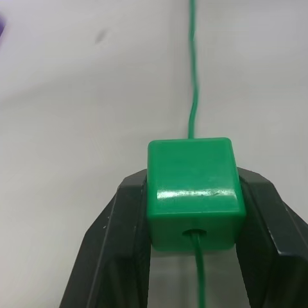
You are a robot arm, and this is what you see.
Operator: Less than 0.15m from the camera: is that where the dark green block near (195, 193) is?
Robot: Yes.
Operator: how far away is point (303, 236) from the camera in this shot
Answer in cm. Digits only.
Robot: 5.9
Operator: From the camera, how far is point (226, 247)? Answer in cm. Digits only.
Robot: 8.4
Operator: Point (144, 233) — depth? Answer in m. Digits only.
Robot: 0.068
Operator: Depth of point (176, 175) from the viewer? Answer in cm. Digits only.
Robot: 7.7
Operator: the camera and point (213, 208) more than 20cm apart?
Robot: No.
